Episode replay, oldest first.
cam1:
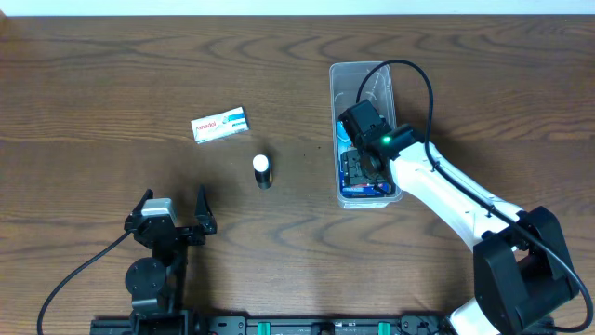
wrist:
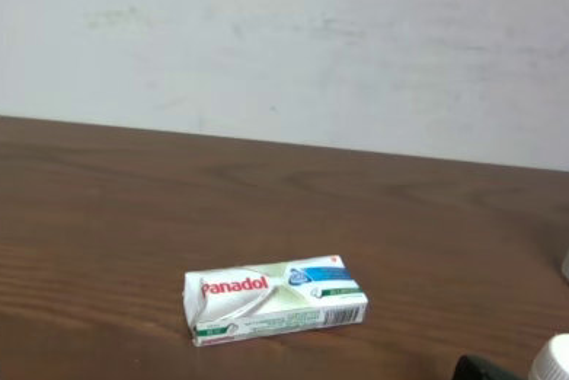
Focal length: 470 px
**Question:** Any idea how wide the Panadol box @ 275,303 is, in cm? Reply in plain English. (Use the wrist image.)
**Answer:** The physical width of the Panadol box @ 275,303 comes out to 5.0 centimetres.

